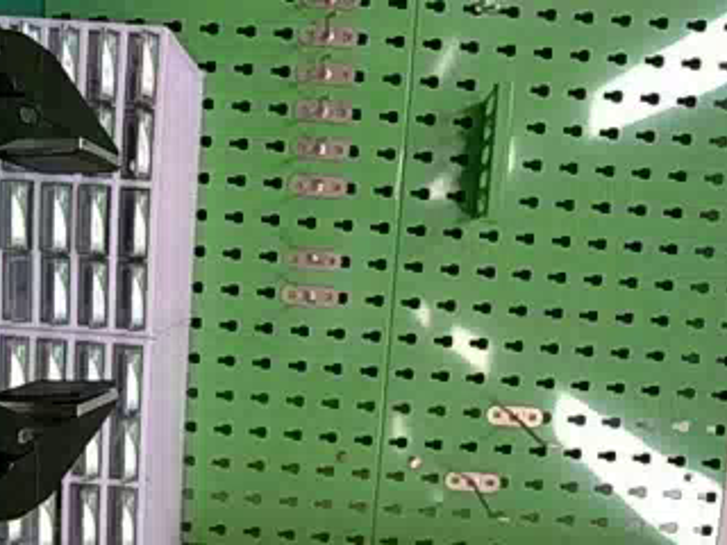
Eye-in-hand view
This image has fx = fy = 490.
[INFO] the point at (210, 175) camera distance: 26.6 inches.
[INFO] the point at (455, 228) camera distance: 27.5 inches.
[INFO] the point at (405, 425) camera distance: 28.0 inches.
